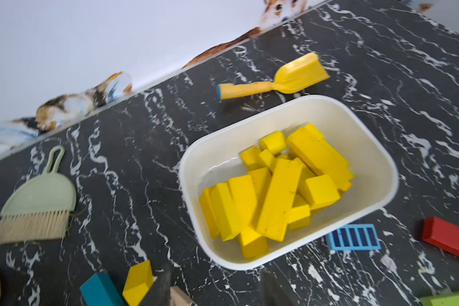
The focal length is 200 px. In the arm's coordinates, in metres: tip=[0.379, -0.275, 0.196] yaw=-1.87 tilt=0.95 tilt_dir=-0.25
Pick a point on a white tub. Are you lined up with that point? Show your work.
White tub: at (184, 182)
Going straight down, the gripper lands at: (226, 283)
Offset right in the image ≈ -0.049 m
Offset up in the image ≈ 0.103 m
Image right, in the arm's axes = (cos(yaw), sin(yaw)) = (cos(-1.87), sin(-1.87)) = (-0.295, -0.956)
Image up, in the arm's axes = (-sin(yaw), cos(yaw)) = (0.956, -0.295)
Move = offset right * image right + offset up * image up = -0.049 * (-0.295, -0.956) + 0.103 * (0.956, -0.295) = (0.113, 0.016) m
Target = tip + move = (0.379, -0.275) + (0.113, 0.016) = (0.492, -0.259) m
Distance to move = sqrt(0.113^2 + 0.016^2) = 0.114 m
Lined up (within 0.02 m)? 0.114 >= 0.02, so no
